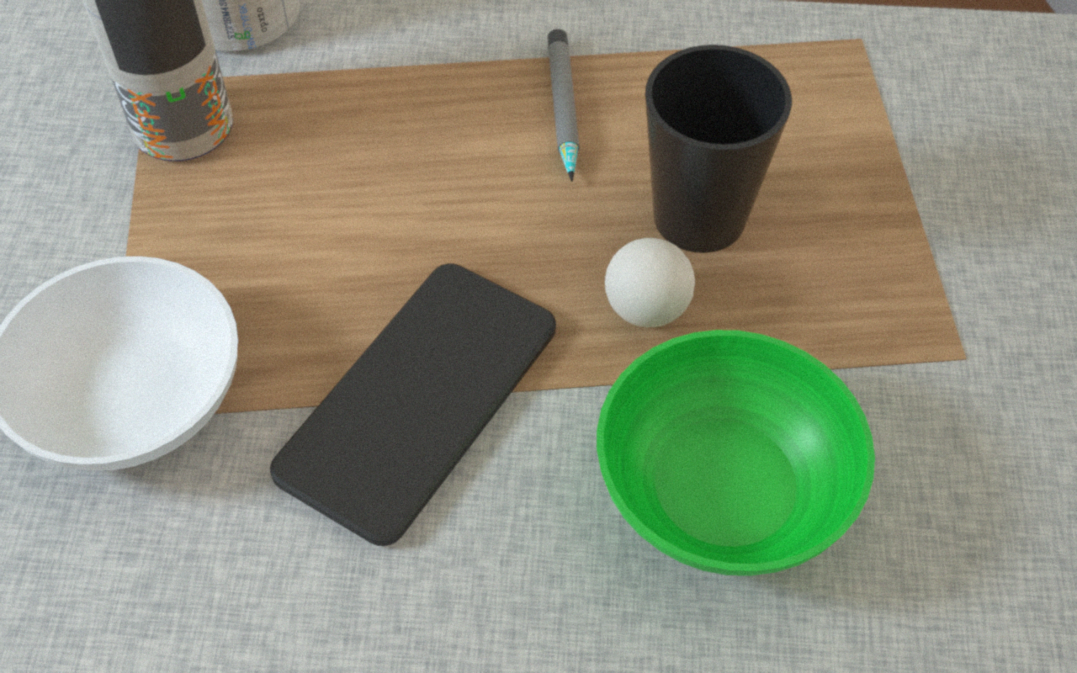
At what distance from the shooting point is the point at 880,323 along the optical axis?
626mm

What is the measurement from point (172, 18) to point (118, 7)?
2.5cm

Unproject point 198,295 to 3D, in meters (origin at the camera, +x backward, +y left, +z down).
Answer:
(-0.606, 0.157, -0.019)

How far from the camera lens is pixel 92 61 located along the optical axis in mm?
730

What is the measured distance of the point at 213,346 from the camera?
0.603m

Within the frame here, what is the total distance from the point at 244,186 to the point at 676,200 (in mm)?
224

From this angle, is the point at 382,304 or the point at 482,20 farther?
the point at 482,20

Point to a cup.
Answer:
[711, 111]

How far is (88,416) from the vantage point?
592 millimetres

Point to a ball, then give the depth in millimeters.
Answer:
[649, 283], 593 millimeters

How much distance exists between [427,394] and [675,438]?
0.371 feet

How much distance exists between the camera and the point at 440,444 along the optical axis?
0.579 m

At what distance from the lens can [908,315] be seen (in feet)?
2.063

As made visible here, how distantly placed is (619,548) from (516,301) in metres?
0.132

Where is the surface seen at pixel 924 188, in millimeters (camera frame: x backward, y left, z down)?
(-677, -199, -77)

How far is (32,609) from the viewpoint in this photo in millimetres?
545

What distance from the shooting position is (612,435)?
563 mm

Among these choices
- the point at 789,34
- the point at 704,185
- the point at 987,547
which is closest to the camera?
the point at 987,547

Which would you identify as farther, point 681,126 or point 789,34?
point 789,34
